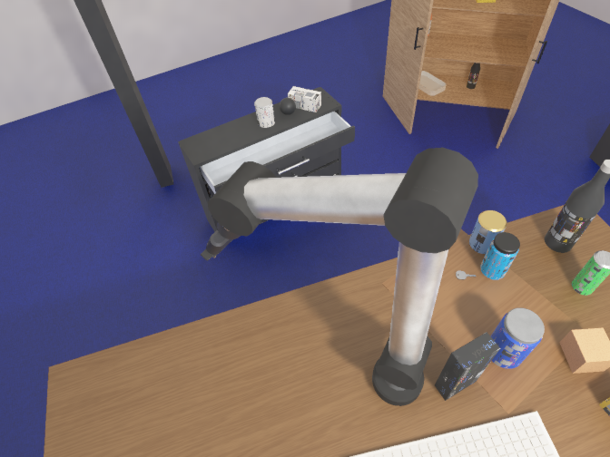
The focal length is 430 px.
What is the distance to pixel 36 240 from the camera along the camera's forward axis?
2.225m

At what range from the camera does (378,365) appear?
2.737 ft

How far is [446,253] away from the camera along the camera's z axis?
1.810ft

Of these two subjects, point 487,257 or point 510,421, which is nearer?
point 510,421

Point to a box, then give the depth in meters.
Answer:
[466, 365], 0.788 meters

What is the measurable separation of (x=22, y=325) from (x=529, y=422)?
199.7 centimetres

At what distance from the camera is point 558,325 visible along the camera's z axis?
1.020 metres

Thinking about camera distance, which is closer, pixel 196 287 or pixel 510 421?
pixel 510 421

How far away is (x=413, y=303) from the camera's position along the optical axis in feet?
2.072

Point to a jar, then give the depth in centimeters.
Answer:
[516, 336], 85.8 centimeters

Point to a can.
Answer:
(594,272)

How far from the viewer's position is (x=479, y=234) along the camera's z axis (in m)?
1.118

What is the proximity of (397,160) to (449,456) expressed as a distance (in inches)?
71.77

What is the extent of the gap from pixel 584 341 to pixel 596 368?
0.073 m

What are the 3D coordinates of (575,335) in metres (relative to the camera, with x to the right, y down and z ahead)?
(0.613, 0.243, 0.930)

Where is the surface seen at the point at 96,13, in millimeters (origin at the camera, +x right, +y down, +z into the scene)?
(-793, -824, 1684)

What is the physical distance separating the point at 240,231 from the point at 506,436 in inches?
27.29

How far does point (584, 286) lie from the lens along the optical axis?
1.040 metres

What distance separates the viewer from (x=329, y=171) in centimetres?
219.2

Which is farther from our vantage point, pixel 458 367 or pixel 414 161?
pixel 458 367
